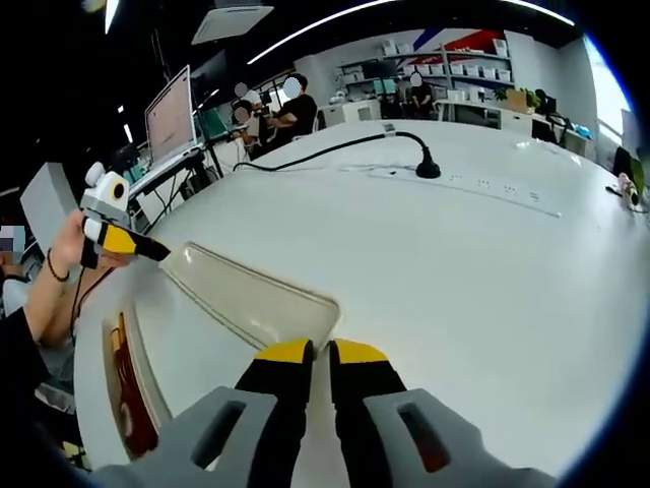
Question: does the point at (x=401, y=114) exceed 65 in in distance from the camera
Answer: Yes

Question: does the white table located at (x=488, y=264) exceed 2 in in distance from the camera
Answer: Yes

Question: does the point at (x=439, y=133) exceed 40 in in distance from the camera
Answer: No

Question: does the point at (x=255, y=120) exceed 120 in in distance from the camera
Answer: No

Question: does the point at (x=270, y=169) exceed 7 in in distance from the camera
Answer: Yes

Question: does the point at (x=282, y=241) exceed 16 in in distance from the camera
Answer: No

